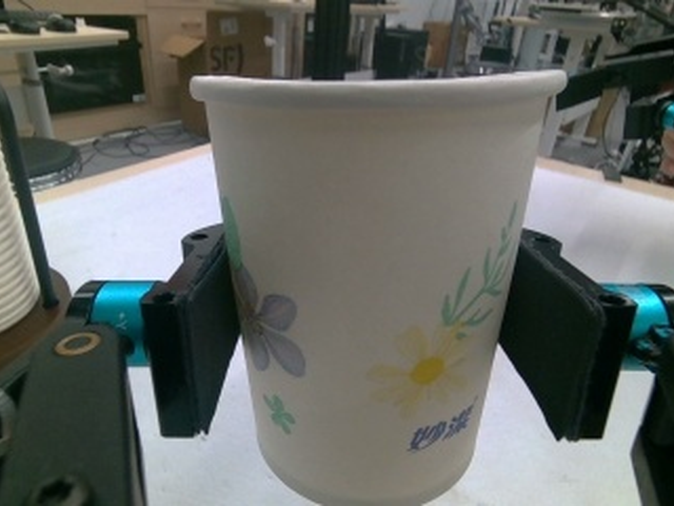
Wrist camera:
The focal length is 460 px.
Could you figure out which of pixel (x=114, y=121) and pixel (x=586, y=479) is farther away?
pixel (x=114, y=121)
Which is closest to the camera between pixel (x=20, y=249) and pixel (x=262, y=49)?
pixel (x=20, y=249)
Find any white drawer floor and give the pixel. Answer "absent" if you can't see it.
absent
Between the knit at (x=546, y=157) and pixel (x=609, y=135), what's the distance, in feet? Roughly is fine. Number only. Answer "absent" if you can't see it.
absent
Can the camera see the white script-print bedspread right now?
No.
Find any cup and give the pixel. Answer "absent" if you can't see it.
(x=373, y=275)
